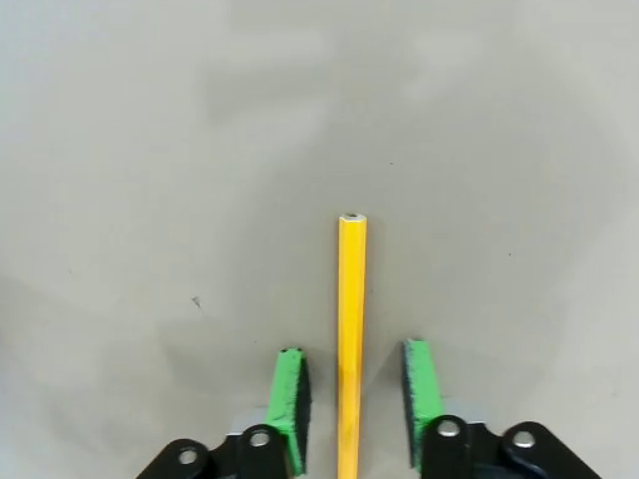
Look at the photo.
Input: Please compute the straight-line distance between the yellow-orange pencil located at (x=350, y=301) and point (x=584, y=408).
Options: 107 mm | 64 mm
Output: 107 mm
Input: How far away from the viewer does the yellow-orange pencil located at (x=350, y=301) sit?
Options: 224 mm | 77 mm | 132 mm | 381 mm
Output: 132 mm
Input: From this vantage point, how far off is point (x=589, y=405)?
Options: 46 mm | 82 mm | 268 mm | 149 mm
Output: 149 mm
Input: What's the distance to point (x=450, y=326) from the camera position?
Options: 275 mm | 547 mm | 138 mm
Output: 138 mm
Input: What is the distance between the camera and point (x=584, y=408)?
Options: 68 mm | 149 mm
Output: 149 mm
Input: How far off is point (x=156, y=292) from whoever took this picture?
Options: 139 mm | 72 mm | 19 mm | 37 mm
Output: 139 mm
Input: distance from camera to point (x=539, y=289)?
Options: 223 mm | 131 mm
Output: 131 mm
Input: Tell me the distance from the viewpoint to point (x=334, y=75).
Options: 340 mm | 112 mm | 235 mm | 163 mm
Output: 112 mm
